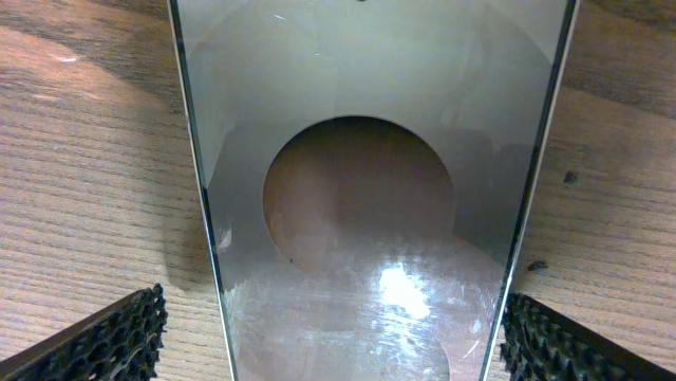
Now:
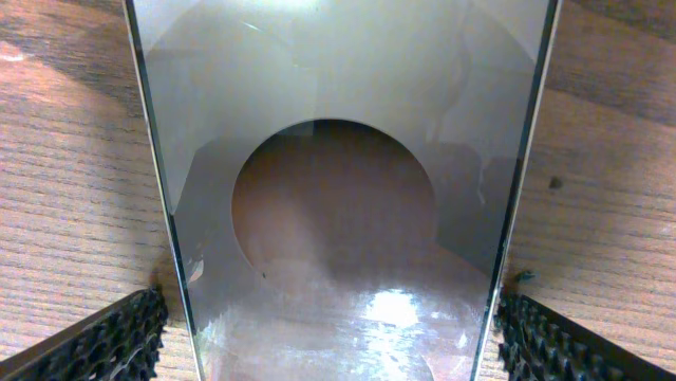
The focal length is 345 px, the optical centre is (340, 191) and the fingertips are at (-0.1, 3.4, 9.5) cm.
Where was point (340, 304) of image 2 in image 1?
[361, 288]
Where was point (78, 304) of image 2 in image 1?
[119, 284]
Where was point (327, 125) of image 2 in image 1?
[355, 120]
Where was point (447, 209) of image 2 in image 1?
[464, 200]
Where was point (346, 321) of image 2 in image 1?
[367, 305]
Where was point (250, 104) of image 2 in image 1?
[282, 100]
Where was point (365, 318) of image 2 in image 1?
[385, 302]
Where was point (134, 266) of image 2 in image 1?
[170, 250]
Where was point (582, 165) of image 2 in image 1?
[597, 160]
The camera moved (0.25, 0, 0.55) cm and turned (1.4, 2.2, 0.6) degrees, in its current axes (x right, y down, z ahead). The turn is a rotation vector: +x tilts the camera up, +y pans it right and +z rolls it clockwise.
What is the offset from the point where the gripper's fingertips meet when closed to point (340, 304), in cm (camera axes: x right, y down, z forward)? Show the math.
In image 1: (361, 288)
Lens distortion: small
With the camera's turn undone = (361, 288) rotated by (-1.4, -2.2, -0.6) degrees = (349, 297)
Shift in x = 349 - 340 = 9 px, too small to triangulate
Depth ~ 9.6 cm
Right of the camera = (x - centre x) * depth / focal length = (340 - 340) * 9.6 / 345 = 0.0 cm
Down from the camera = (y - centre y) * depth / focal length = (304 - 191) * 9.6 / 345 = 3.1 cm
Offset = (right, down, depth) - fingertips = (0.0, 3.1, 9.6) - (-0.1, 3.4, 9.5) = (0.1, -0.3, 0.1) cm
Would the fingertips close on that exact spot? yes
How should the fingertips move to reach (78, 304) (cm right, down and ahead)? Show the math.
In image 1: (119, 284)
Lens distortion: small
With the camera's turn undone = (119, 284) rotated by (-1.4, -2.2, -0.6) degrees = (99, 298)
Shift in x = 99 - 78 = 21 px
Pixels from centre = 99 - 340 = -241 px
Depth = (focal length * move right - pixels from centre * move ahead) / shift = (345 * 0.25 - (-241) * 0.55) / 21 = (86.25 - (-132.55)) / 21 = 218.8 / 21 = 10.4 cm
Right of the camera = (x - centre x) * depth / focal length = (78 - 340) * 10.4 / 345 = -7.9 cm
Down from the camera = (y - centre y) * depth / focal length = (304 - 191) * 10.4 / 345 = 3.4 cm
Offset = (right, down, depth) - fingertips = (-7.9, 3.4, 10.4) - (-0.1, 3.4, 9.5) = (-7.8, 0.0, 0.9) cm
Would the fingertips close on that exact spot? no
